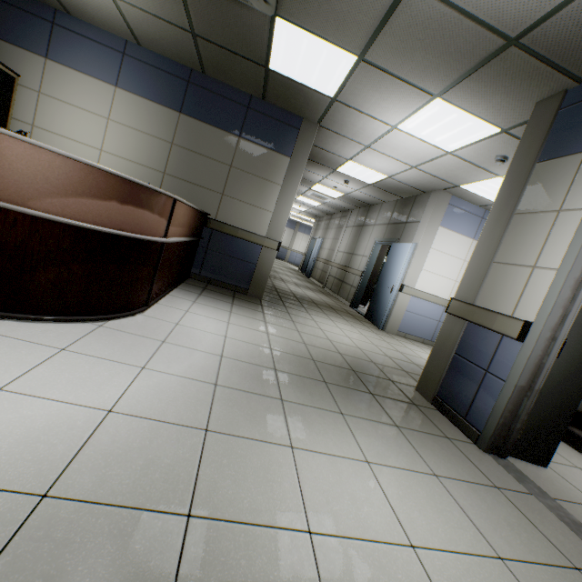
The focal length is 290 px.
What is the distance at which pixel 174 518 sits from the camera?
108 cm

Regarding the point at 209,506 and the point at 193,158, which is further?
the point at 193,158

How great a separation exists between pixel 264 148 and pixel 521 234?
4.03 metres

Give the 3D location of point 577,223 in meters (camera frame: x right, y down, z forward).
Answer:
(2.25, -0.53, 2.28)

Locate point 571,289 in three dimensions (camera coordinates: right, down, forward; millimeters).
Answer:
(2162, -11, 2242)

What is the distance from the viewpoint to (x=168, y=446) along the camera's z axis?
141 cm

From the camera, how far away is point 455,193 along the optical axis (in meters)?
6.12

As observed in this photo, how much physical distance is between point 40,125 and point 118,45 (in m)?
1.74

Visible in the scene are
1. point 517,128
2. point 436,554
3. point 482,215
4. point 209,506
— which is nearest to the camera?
point 209,506

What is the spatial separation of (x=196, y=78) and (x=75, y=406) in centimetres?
522

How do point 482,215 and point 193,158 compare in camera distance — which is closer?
point 193,158

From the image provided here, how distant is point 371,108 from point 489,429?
161 inches

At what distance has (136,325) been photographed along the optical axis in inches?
103

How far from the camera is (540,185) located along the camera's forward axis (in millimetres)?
2688

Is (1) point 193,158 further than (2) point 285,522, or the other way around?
(1) point 193,158

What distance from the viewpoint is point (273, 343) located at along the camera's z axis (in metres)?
3.35

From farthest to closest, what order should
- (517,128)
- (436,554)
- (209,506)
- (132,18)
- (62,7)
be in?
(62,7) → (132,18) → (517,128) → (436,554) → (209,506)

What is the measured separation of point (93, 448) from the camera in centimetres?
125

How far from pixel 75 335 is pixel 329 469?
1957mm

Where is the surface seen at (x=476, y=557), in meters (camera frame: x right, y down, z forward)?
(0.87, 1.25, 1.36)

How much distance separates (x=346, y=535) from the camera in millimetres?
1256

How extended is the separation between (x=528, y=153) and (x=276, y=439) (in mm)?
3507

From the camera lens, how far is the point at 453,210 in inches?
250
